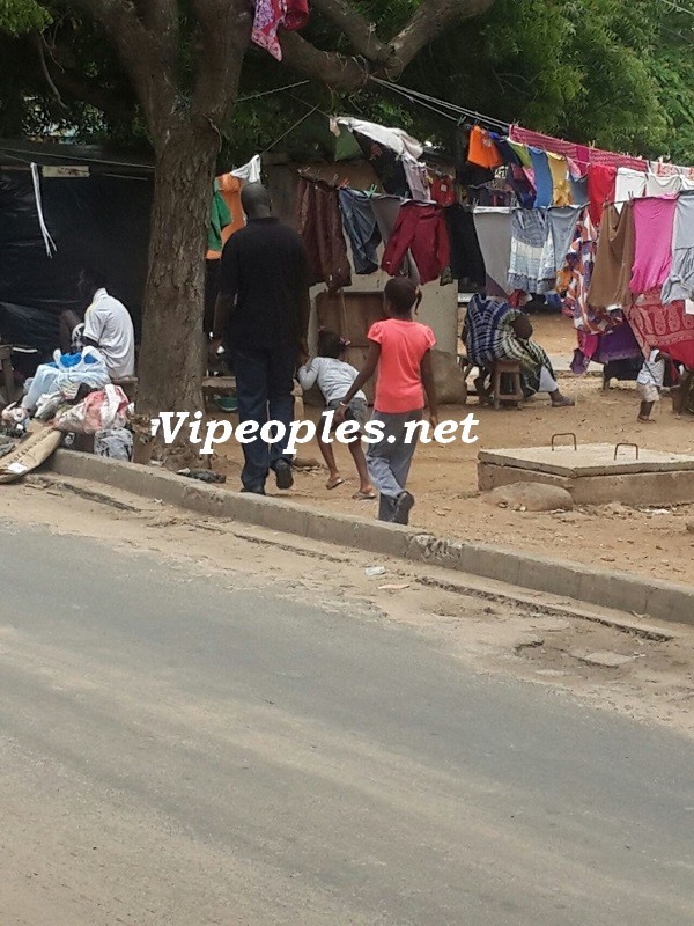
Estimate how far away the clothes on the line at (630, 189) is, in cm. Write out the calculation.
Edges: (619, 167), (619, 206)
Actual size ≈ 34.9 cm
Size in pixels = 206 - 167 = 39 px
Focal length ≈ 1600 px
Distance from the camera = focal length × actual size / size in pixels = 1600 × 34.9 / 39 = 1431.8 cm
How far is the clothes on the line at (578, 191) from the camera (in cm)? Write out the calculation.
Edges: (579, 177), (580, 206)
Actual size ≈ 27.8 cm
Size in pixels = √((580 - 579)² + (206 - 177)²) = 29 px
Distance from the camera = focal length × actual size / size in pixels = 1600 × 27.8 / 29 = 1533.8 cm
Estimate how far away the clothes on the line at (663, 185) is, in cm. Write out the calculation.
Edges: (645, 184), (681, 186)
Actual size ≈ 33.7 cm
Size in pixels = √((681 - 645)² + (186 - 184)²) = 36 px
Distance from the camera = focal length × actual size / size in pixels = 1600 × 33.7 / 36 = 1497.8 cm
